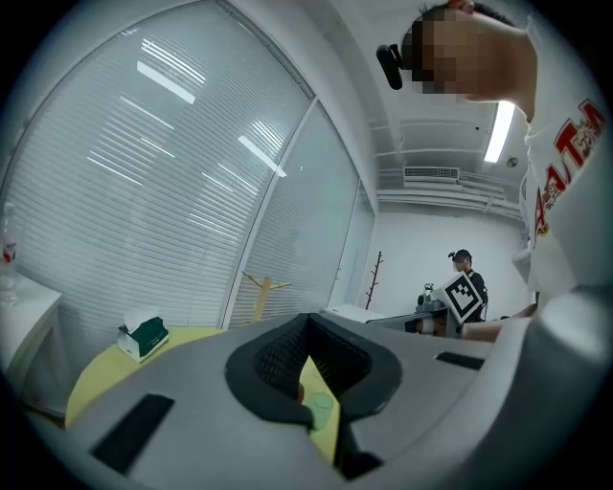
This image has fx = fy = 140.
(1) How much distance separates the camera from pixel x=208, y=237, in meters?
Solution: Roughly 0.53 m.
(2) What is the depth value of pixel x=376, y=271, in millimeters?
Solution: About 2265 mm.
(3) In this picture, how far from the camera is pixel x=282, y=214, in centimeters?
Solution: I'd say 82 cm.
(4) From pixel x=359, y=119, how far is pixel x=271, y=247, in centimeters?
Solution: The distance is about 196 cm.
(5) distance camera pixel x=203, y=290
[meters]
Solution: Estimated at 0.53 m.
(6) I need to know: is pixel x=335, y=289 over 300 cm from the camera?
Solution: No
